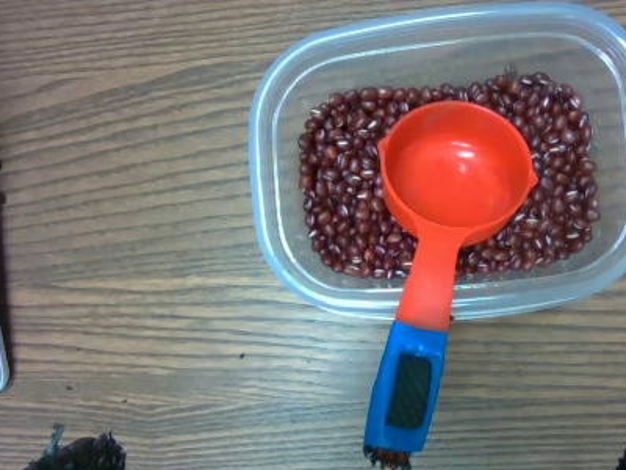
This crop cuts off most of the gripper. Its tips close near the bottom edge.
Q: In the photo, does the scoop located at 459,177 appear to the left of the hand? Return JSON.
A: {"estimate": false}
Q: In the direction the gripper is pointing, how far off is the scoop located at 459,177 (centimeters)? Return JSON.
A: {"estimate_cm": 15.7}
